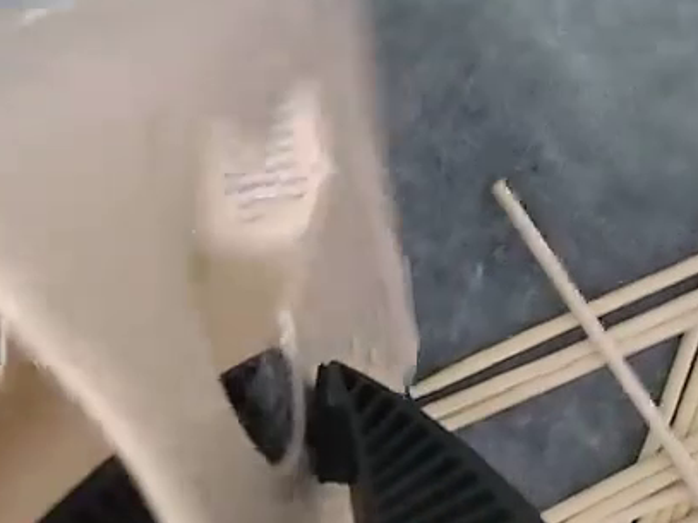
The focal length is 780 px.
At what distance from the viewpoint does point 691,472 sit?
301 mm

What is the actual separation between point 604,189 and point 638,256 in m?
0.029

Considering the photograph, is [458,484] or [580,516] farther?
[580,516]

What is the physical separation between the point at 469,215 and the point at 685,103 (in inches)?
3.72

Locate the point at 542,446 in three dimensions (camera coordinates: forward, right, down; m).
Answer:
(0.296, 0.073, 0.070)

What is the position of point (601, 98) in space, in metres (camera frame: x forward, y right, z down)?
(0.294, 0.095, -0.062)

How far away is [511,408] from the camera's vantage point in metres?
0.294

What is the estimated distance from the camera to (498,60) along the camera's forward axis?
11.39 inches

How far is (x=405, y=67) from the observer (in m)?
0.285

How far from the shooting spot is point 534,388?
0.294 m

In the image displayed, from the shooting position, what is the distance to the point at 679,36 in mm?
298

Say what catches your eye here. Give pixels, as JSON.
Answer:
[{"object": "basket", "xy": [144, 187]}]

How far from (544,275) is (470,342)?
0.123 feet

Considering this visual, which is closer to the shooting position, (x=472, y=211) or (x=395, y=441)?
(x=395, y=441)

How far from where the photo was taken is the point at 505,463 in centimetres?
29.5

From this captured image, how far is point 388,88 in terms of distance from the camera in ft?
0.933

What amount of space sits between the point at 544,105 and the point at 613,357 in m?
0.099
